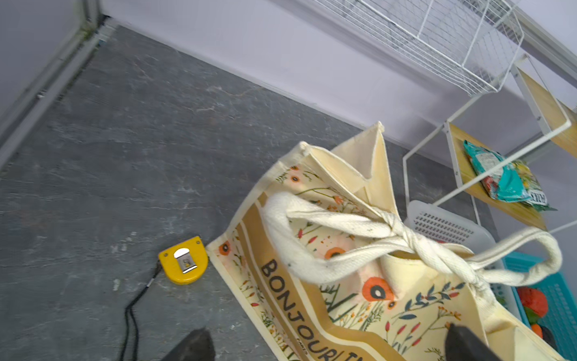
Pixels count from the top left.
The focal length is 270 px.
By my estimate, point x=10, y=163 is four hundred twenty-seven millimetres from the camera.
By my estimate, point x=412, y=268 is two hundred thirty-four millimetres from the camera.
By my estimate, point x=535, y=41 is five hundred forty-nine millimetres from the camera.
By my estimate, point x=470, y=217 is seven hundred seventy-five millimetres from the camera.
